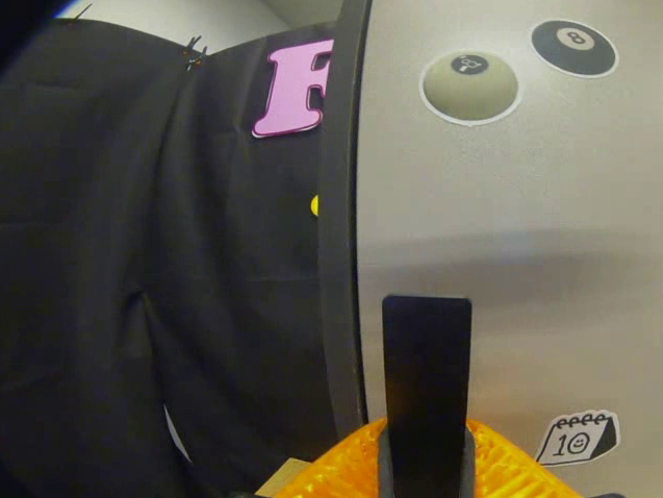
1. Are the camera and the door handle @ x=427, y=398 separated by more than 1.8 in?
Yes
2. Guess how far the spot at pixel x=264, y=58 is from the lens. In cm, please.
77.4 cm
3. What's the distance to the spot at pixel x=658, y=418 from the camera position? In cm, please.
8.1 cm
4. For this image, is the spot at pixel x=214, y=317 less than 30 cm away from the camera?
No
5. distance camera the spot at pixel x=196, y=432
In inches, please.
27.7 in
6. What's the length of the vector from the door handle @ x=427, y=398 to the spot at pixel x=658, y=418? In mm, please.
132 mm
